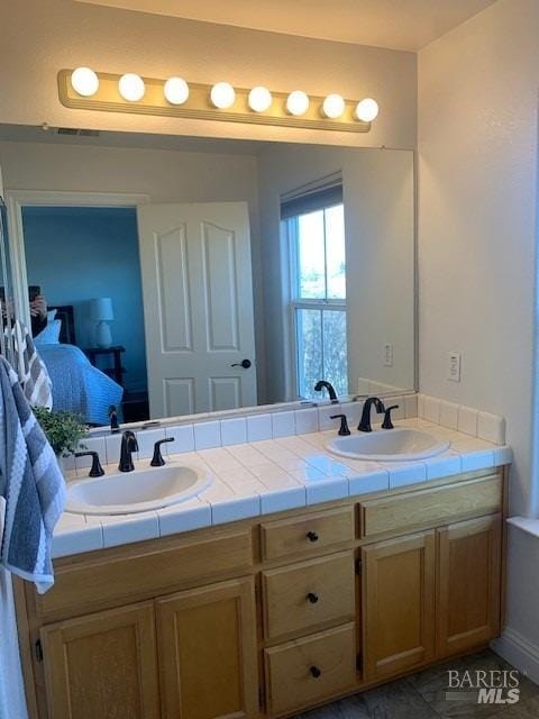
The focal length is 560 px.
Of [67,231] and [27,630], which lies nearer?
[27,630]

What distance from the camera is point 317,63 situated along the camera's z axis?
2168 mm

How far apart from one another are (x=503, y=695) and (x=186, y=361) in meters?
1.67

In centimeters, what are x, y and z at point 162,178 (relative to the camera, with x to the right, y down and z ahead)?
(-40, -68, 209)

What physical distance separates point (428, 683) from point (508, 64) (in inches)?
88.0

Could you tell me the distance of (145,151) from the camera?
79.9 inches

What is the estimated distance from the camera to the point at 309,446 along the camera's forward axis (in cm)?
217

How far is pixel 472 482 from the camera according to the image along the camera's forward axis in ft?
6.66

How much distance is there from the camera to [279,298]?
235 cm

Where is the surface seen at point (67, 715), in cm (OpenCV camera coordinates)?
(-56, 99, 155)

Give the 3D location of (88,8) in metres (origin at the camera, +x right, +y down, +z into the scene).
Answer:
(-0.60, -1.16, 1.84)

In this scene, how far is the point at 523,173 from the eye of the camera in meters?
1.92

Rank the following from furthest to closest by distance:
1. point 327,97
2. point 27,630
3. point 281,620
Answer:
point 327,97, point 281,620, point 27,630

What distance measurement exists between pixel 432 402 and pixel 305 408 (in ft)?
1.88

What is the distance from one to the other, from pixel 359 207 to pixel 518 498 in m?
1.33

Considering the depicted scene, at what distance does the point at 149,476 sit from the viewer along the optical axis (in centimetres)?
192

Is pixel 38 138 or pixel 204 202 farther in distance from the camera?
pixel 204 202

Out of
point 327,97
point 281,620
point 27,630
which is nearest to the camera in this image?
point 27,630

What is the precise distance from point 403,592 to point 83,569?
1.11 m

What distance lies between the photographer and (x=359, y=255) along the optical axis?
2430 mm

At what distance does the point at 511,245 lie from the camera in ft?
6.54

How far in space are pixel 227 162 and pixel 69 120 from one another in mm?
587

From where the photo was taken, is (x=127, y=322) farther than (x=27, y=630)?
Yes
